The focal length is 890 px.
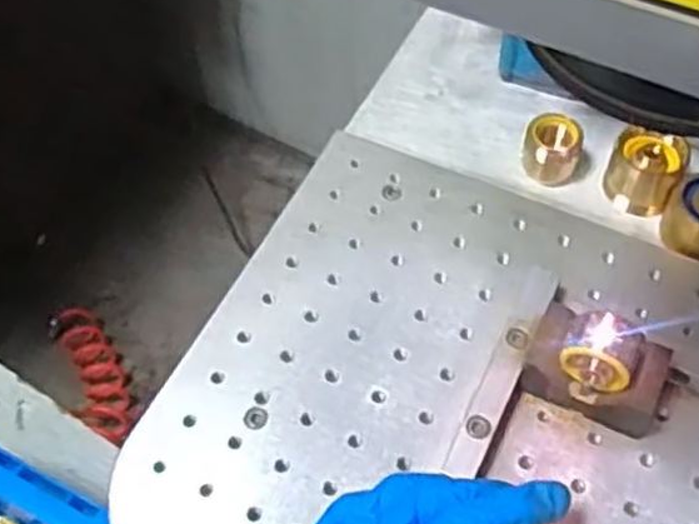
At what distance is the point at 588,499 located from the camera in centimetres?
39.5

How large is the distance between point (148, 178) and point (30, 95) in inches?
9.83

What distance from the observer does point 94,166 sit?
1.229 metres

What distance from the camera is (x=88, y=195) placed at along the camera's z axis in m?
1.243

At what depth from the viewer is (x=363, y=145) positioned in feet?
1.677

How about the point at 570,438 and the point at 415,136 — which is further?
the point at 415,136

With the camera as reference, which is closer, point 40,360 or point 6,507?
point 6,507

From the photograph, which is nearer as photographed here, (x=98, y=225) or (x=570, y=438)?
(x=570, y=438)

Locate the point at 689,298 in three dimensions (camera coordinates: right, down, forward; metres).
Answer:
(0.174, 0.019, 0.451)

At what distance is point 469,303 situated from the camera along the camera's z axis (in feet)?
1.476

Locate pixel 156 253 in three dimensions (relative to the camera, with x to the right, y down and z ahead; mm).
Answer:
(-292, -14, 1363)

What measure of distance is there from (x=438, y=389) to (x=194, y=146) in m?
0.986

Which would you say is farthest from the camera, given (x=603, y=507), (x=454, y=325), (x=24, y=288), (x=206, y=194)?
(x=206, y=194)

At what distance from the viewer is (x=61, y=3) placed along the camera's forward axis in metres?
1.054

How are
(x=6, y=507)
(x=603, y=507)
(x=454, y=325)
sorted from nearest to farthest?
(x=603, y=507), (x=454, y=325), (x=6, y=507)

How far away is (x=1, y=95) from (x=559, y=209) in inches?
30.50

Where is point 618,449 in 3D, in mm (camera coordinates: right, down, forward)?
(124, 86, 408)

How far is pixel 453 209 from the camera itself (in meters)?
0.483

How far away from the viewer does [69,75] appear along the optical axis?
44.27 inches

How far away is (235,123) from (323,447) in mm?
1012

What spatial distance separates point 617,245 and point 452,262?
0.089m

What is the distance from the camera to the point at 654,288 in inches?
17.93

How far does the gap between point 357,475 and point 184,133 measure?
99.2 centimetres
